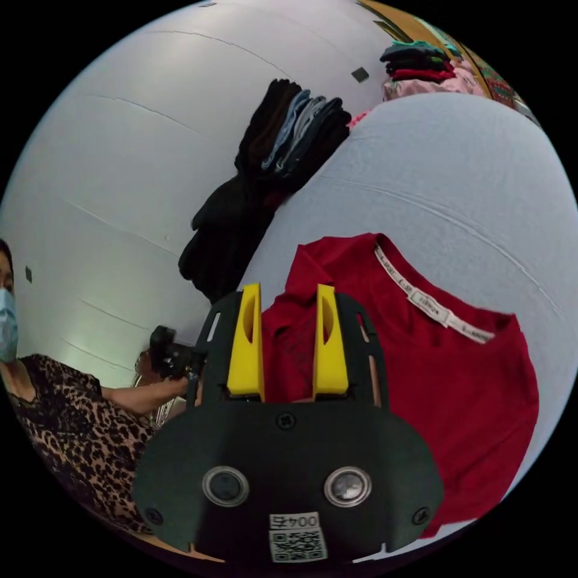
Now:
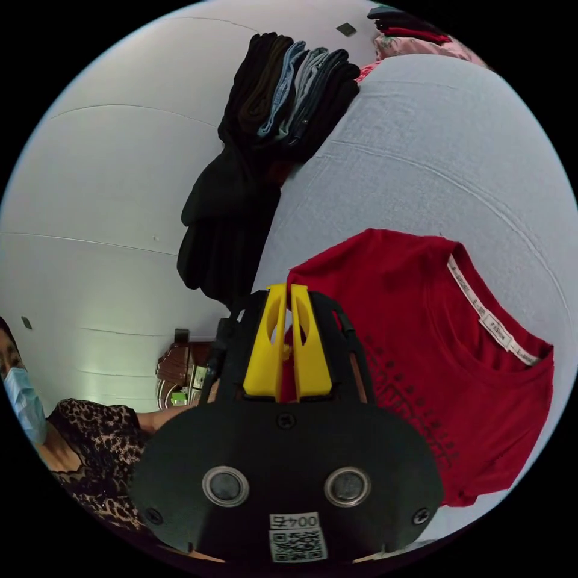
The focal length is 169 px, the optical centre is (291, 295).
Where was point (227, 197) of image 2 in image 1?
[228, 211]
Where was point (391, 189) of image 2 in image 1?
[347, 209]
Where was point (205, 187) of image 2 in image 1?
[213, 201]
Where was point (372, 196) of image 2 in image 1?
[332, 215]
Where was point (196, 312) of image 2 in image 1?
[186, 315]
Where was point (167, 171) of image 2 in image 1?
[188, 183]
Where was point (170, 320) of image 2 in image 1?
[160, 316]
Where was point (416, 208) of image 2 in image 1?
[361, 220]
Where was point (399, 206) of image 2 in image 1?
[349, 220]
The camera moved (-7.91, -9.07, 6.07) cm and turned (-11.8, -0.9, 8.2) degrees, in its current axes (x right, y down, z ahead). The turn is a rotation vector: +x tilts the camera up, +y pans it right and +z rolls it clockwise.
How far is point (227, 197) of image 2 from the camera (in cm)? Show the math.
In image 1: (228, 211)
Lens distortion: too large to triangulate
Depth by eye ≈ 38.3 cm
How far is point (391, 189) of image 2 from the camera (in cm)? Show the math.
In image 1: (347, 209)
Lens distortion: too large to triangulate
Depth by eye ≈ 23.4 cm
